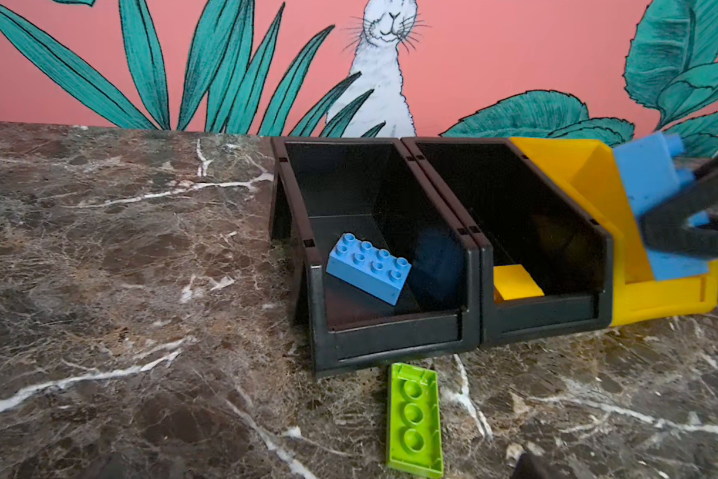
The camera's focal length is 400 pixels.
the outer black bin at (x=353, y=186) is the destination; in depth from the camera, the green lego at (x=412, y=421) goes farther
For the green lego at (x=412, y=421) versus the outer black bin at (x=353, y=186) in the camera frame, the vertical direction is down.
